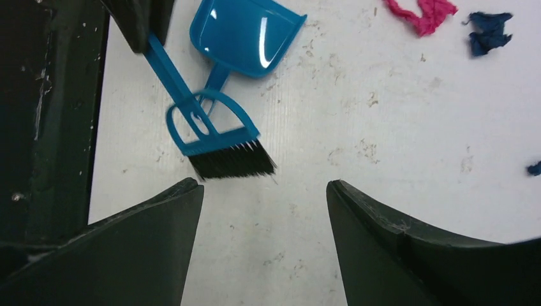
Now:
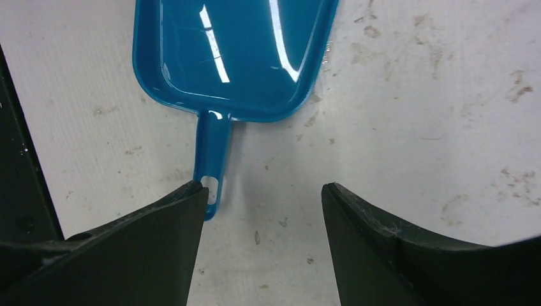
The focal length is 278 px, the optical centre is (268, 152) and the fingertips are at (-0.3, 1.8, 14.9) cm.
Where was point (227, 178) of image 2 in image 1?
[219, 101]
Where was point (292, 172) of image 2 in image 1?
[254, 112]
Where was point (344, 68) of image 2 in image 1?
[293, 66]
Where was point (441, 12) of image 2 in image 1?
[342, 55]
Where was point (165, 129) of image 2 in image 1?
[191, 69]
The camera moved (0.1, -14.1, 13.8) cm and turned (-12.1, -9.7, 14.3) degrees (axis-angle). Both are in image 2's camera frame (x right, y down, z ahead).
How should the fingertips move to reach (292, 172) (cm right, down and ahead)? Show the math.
Same point in image 1: (254, 112)
Lens distortion: small
Corrected for the turn = (254, 112) rotated by (12.1, 9.7, -14.3) degrees = (284, 49)
Parallax in y = 49 - 172 = -123 px
Pixels from centre = 49 - 152 = -103 px
Depth = (focal length * move down - pixels from centre * move ahead) / parallax = (278 * (-14.1) - (-103) * 13.8) / (-123) = (-3919.8 - (-1421.4)) / (-123) = -2498.4 / (-123) = 20.3 cm
Right of the camera = (x - centre x) * depth / focal length = (292 - 268) * 20.3 / 278 = 1.8 cm
Down from the camera = (y - centre y) * depth / focal length = (172 - 152) * 20.3 / 278 = 1.5 cm
From the fingertips = (right, down, depth) - fingertips = (1.8, 1.5, 20.3) - (-0.3, 1.8, 14.9) = (2.1, -0.3, 5.4) cm
Would the fingertips close on that exact spot? no
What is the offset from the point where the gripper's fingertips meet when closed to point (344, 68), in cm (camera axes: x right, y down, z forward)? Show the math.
Same point in image 1: (293, 66)
Lens distortion: small
Corrected for the turn = (293, 66) rotated by (12.1, 9.7, -14.3) degrees = (313, -17)
Parallax in y = -17 - 68 = -85 px
Pixels from centre = -17 - 152 = -169 px
Depth = (focal length * move down - pixels from centre * move ahead) / parallax = (278 * (-14.1) - (-169) * 13.8) / (-85) = (-3919.8 - (-2332.2)) / (-85) = -1587.6 / (-85) = 18.7 cm
Right of the camera = (x - centre x) * depth / focal length = (344 - 268) * 18.7 / 278 = 5.1 cm
Down from the camera = (y - centre y) * depth / focal length = (68 - 152) * 18.7 / 278 = -5.7 cm
From the fingertips = (right, down, depth) - fingertips = (5.1, -5.7, 18.7) - (-0.3, 1.8, 14.9) = (5.4, -7.5, 3.8) cm
Would the fingertips close on that exact spot? no
